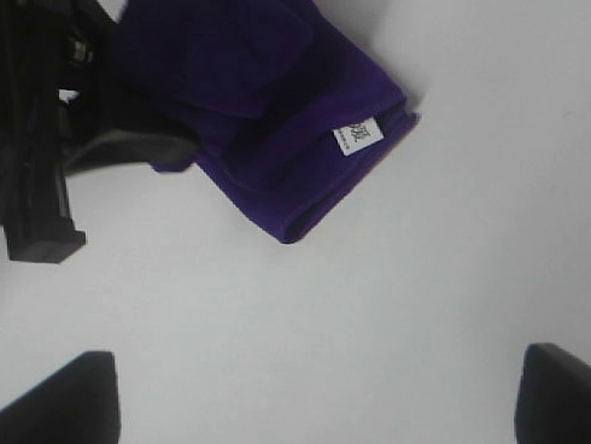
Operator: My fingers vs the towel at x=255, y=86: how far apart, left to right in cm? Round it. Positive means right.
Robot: -3
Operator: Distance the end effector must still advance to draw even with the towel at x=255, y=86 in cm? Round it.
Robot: 22
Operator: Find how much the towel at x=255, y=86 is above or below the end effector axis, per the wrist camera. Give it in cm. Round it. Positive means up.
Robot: 3
